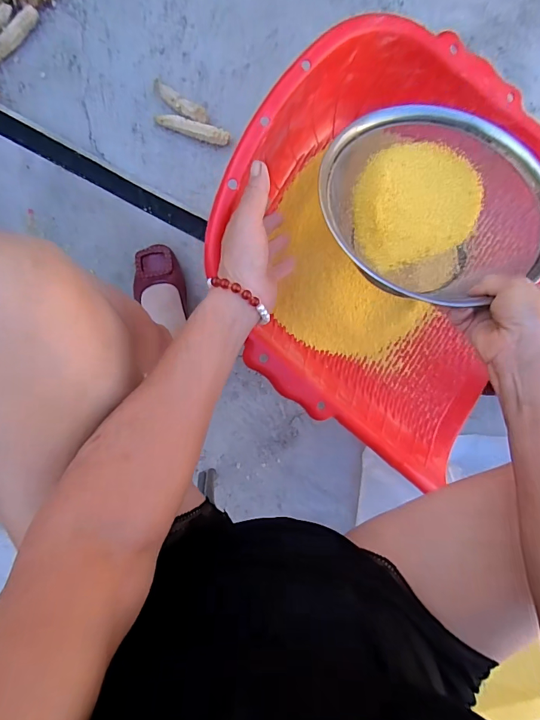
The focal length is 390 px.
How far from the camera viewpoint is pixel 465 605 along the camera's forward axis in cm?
38.1

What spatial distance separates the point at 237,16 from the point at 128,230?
428mm

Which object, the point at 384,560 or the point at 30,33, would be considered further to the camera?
the point at 30,33

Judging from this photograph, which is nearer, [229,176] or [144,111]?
[229,176]

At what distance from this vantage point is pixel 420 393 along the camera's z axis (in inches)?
23.30

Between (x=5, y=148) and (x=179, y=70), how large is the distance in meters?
0.320

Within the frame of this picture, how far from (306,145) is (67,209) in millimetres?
422

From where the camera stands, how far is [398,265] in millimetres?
469

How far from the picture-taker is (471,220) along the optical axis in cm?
47.3

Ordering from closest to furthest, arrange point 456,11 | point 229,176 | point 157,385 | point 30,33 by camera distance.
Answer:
1. point 157,385
2. point 229,176
3. point 30,33
4. point 456,11

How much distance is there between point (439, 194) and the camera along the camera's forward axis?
1.522 feet

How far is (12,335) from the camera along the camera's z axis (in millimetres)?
238

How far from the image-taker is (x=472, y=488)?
411 millimetres

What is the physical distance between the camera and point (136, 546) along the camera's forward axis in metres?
0.249

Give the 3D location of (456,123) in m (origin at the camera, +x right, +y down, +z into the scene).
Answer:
(0.208, -0.265, 0.439)

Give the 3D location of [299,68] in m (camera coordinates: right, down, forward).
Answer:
(0.030, -0.293, 0.395)

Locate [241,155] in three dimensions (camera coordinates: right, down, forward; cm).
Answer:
(-2.9, -20.8, 39.9)

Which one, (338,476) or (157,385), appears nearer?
(157,385)

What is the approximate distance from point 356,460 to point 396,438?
9.04 inches

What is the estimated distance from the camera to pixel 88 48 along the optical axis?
673 mm

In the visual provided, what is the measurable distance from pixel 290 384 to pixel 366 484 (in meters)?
0.401

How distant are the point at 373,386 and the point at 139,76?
2.149 ft

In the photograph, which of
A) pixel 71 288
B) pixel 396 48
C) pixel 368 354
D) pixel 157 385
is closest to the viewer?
pixel 71 288
